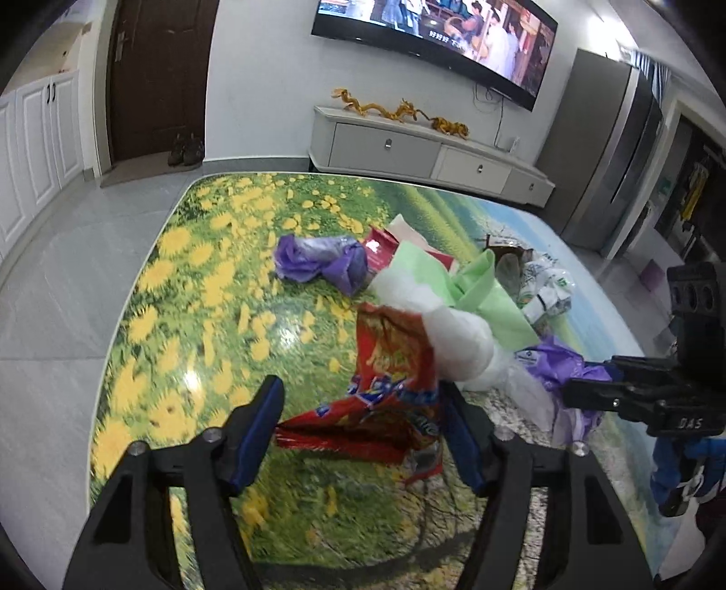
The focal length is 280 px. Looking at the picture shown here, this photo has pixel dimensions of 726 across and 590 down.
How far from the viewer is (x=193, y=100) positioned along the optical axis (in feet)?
4.06

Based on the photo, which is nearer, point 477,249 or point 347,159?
point 477,249

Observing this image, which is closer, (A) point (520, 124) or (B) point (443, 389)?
(B) point (443, 389)

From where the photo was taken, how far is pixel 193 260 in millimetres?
190

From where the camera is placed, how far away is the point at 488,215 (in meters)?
0.37

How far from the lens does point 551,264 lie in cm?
22.3

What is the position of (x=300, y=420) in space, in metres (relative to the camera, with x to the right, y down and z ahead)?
(-0.026, 0.050, 0.114)

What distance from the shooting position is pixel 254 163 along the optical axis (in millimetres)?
1348

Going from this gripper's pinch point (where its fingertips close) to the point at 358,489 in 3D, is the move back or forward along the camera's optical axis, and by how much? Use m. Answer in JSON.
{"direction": "back", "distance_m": 0.019}

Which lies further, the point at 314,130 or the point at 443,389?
the point at 314,130

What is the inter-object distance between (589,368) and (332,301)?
0.20 meters

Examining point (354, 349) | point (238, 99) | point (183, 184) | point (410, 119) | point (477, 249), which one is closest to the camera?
point (354, 349)

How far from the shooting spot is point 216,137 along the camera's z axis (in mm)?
1172

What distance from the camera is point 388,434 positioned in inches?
4.64

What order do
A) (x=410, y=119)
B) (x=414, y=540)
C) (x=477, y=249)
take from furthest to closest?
(x=410, y=119), (x=477, y=249), (x=414, y=540)

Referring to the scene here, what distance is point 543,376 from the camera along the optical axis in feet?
0.48

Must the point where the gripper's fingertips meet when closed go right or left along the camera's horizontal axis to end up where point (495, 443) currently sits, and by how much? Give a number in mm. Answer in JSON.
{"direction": "right", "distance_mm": 41}

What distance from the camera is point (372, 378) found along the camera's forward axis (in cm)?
11.2

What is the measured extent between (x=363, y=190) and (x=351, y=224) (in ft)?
0.29

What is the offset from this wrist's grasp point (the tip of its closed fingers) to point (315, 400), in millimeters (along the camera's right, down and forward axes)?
(-23, 15, 10)

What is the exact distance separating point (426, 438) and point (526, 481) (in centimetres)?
6.0

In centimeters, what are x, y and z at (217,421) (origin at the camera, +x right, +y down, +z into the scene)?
(-7.2, 5.9, 11.9)

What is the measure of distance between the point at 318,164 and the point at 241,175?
1.07 meters

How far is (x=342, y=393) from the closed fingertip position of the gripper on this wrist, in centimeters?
2.2

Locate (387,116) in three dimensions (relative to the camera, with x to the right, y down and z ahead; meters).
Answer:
(0.153, -1.011, 1.238)

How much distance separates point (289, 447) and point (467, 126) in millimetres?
1987

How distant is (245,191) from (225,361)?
0.21 meters
